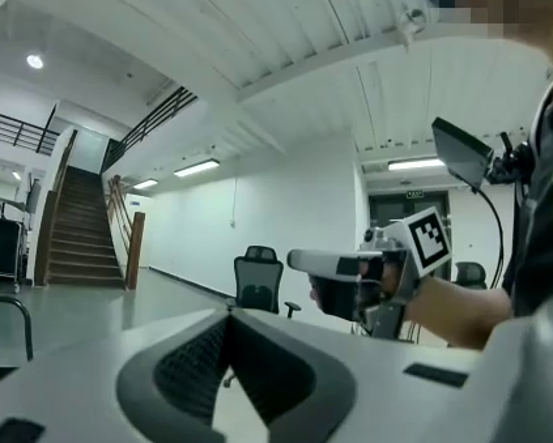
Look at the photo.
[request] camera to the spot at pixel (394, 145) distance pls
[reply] 293.9cm
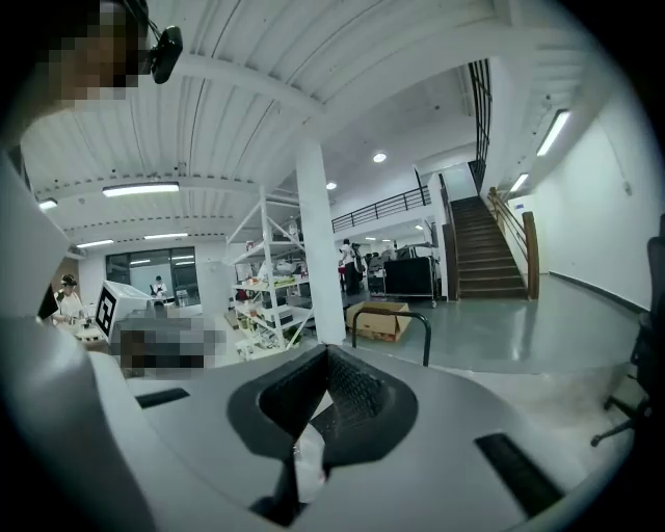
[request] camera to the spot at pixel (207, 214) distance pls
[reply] 344.4cm
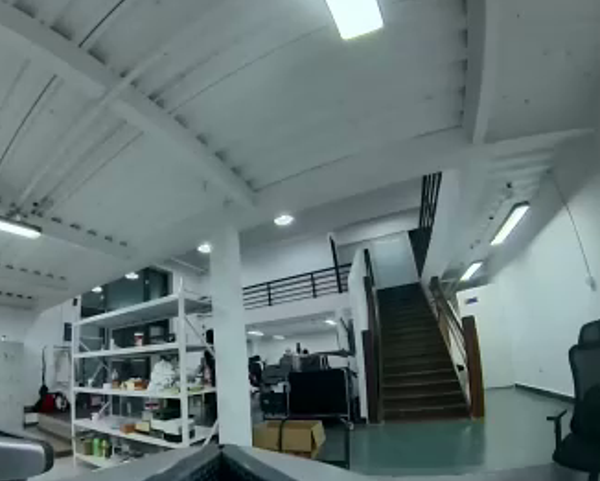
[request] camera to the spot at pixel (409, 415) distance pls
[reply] 336.9cm
